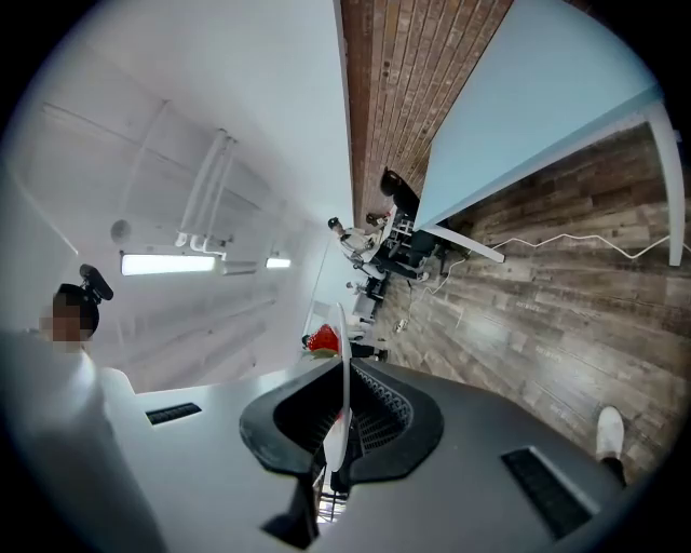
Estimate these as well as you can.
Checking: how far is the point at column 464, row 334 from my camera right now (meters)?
1.15 m
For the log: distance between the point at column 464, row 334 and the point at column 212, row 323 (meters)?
3.90 m
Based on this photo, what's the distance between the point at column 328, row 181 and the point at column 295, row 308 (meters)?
4.09 m
